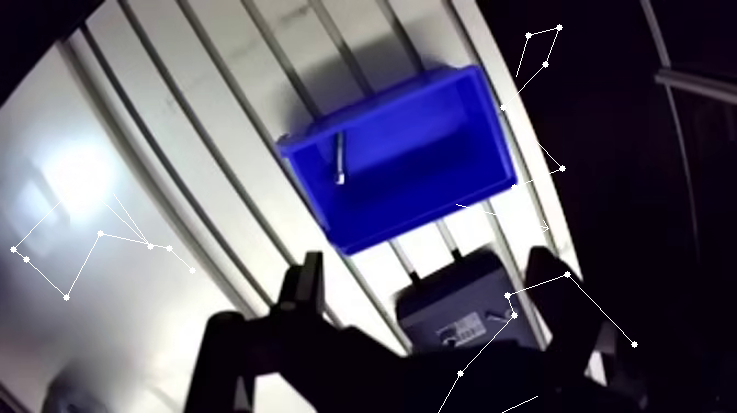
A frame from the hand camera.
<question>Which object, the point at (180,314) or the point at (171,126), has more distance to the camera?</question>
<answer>point at (180,314)</answer>
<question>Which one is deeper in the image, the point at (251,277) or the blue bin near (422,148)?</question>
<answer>point at (251,277)</answer>
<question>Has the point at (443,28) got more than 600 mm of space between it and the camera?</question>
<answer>No</answer>
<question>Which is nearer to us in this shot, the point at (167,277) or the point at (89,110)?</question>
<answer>point at (89,110)</answer>
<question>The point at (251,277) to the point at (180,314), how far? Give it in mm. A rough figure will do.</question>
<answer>98</answer>
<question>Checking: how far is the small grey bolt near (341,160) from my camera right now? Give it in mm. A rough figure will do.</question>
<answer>373</answer>
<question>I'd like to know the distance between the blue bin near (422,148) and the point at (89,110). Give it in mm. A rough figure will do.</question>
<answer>323</answer>
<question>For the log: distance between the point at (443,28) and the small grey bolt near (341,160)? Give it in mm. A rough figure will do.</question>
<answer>150</answer>
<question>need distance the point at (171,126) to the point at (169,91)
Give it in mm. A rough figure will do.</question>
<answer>34</answer>
